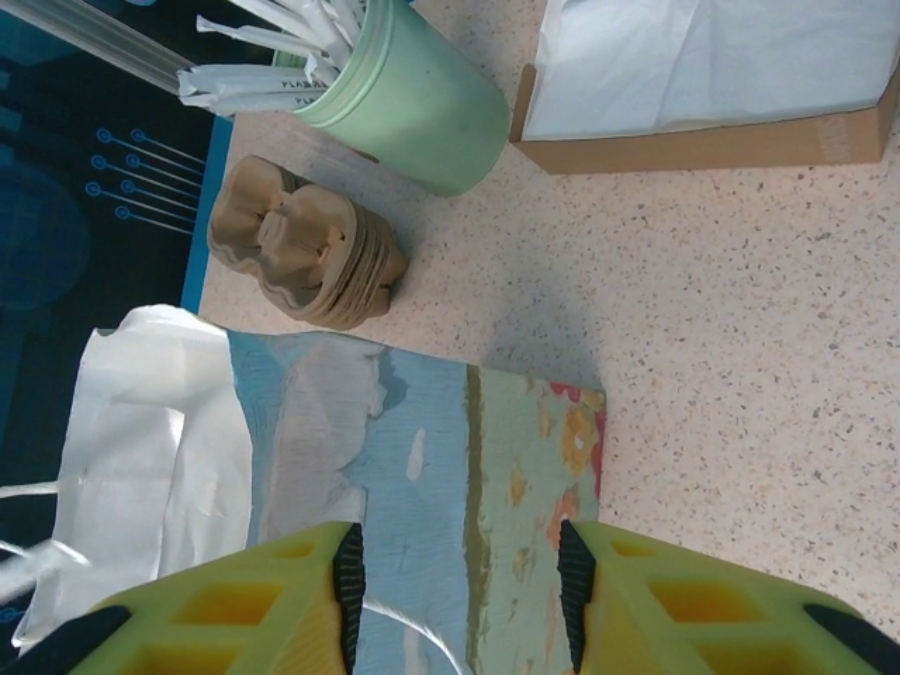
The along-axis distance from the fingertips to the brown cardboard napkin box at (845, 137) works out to 222 mm.
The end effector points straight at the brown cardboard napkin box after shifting 194 mm to the right and 44 mm up.
